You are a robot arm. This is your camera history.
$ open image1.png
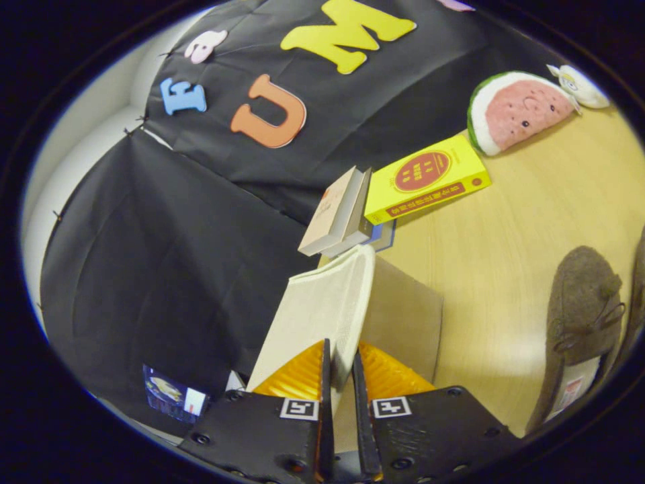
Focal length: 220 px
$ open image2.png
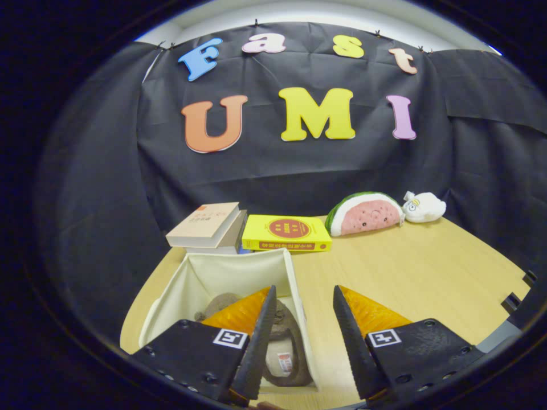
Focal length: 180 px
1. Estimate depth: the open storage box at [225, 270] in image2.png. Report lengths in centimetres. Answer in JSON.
{"answer_cm": 29.9}
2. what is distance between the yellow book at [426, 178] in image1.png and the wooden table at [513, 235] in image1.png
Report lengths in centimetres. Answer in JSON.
{"answer_cm": 22.0}
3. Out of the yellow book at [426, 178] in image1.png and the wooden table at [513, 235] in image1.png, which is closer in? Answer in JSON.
{"answer": "wooden table"}
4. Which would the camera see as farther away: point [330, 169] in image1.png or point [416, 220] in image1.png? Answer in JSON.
{"answer": "point [330, 169] in image1.png"}
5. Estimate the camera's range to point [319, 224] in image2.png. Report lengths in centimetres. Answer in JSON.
{"answer_cm": 61.4}
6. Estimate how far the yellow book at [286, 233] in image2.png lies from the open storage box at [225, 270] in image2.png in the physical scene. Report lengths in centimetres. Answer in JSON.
{"answer_cm": 27.7}
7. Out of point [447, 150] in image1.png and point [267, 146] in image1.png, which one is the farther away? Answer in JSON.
{"answer": "point [267, 146] in image1.png"}
